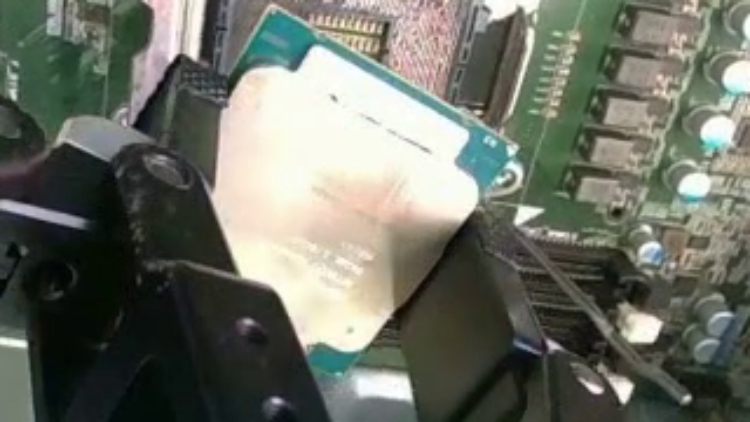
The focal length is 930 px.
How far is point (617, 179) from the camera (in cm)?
23.1
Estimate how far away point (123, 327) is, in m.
0.10
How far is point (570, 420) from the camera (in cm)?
11.4
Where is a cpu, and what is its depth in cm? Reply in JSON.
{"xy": [329, 207], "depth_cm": 14.8}
